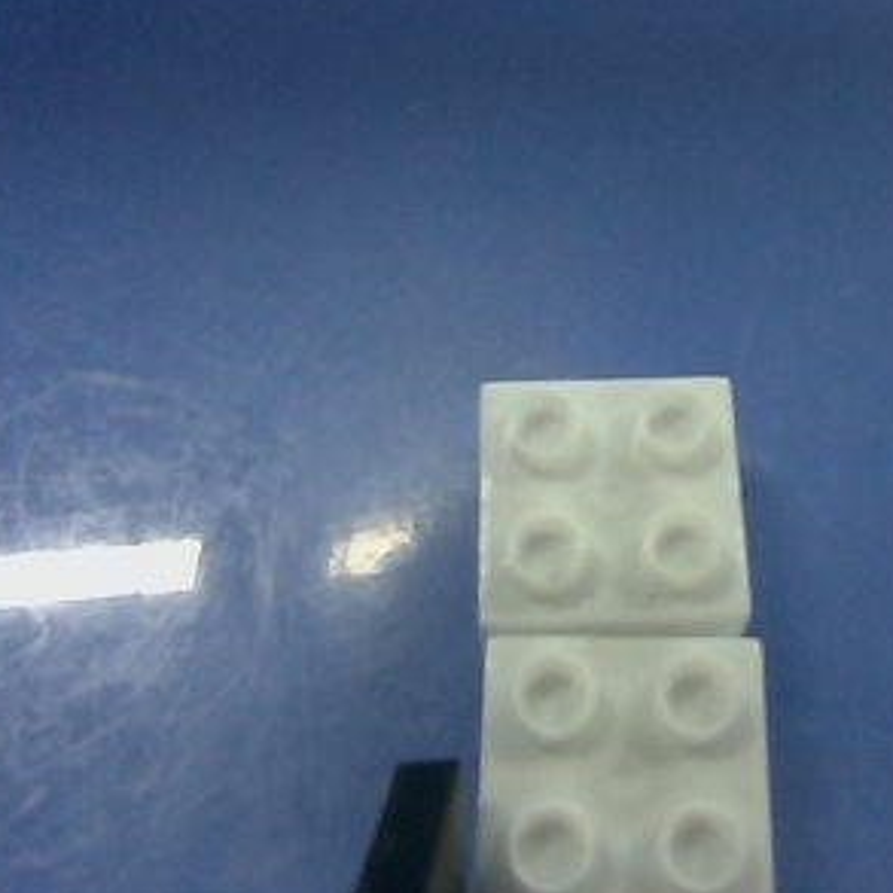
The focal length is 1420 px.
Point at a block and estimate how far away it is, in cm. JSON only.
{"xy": [626, 754], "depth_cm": 15.7}
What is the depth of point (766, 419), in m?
0.200
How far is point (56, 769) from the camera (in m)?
0.173
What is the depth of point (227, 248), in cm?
21.2
